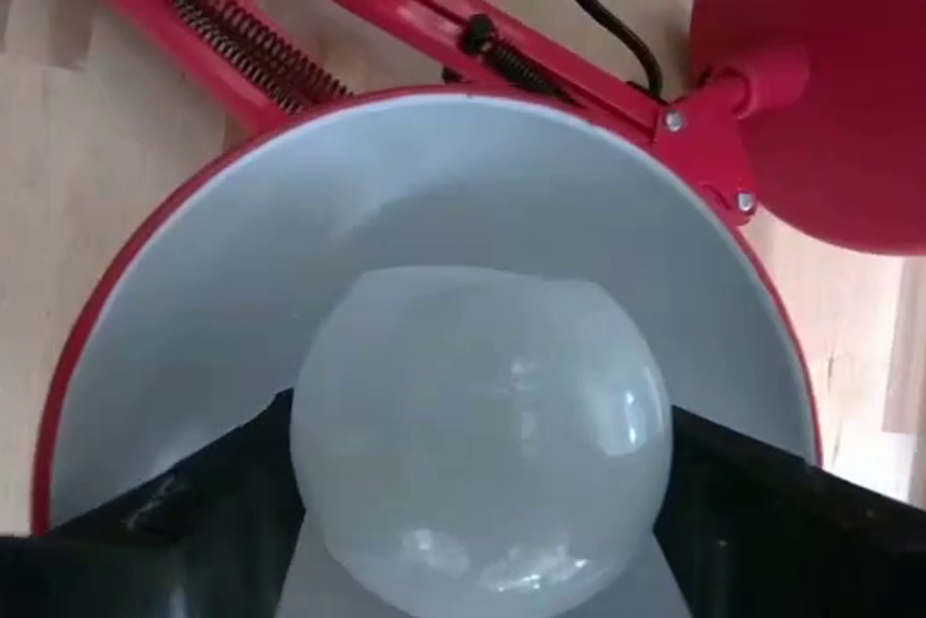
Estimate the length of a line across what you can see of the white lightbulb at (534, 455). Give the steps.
Actual span ≈ 5.6 cm
Endpoints: (292, 428), (669, 470)
Span in pixels = sqrt((669 - 292)^2 + (470 - 428)^2) = 379 px
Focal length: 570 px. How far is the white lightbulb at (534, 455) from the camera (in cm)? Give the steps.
Distance from the camera = focal length * actual span / span in pixels = 570 * 5.6 / 379 = 8.4 cm
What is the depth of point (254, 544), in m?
0.077
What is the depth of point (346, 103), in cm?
8.8
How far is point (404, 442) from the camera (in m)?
0.080
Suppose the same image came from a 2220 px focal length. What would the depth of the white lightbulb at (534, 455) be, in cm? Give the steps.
Distance from the camera = focal length * actual span / span in pixels = 2220 * 5.6 / 379 = 32.8 cm
